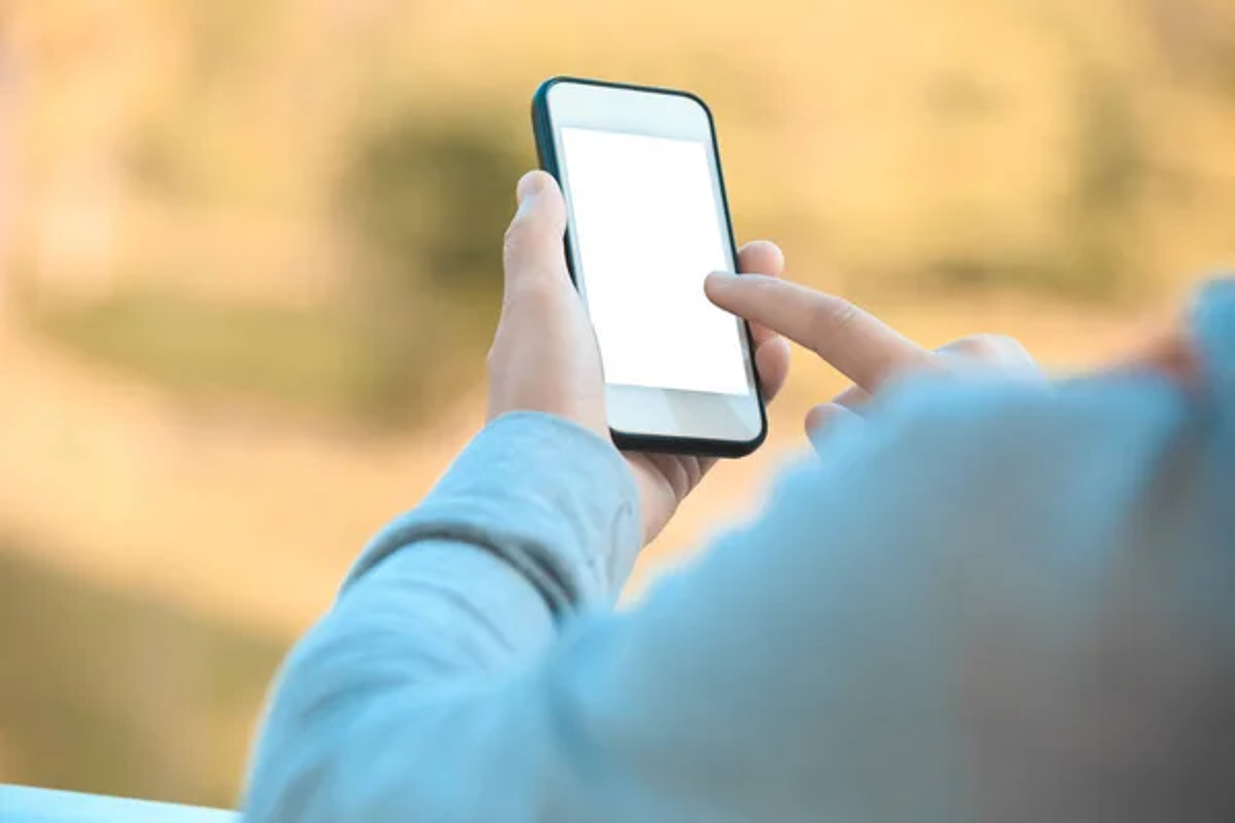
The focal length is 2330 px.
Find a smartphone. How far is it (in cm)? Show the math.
Position in the image: (651, 264)
Edges: (602, 83), (704, 453)
Size in pixels = √((704 - 602)² + (453 - 83)²) = 384 px
Real size ≈ 12.2 cm
Depth = focal length × real size / size in pixels = 2330 × 12.2 / 384 = 74.0 cm
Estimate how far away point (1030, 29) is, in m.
1.083
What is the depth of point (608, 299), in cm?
72.9
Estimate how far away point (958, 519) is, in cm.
41.7
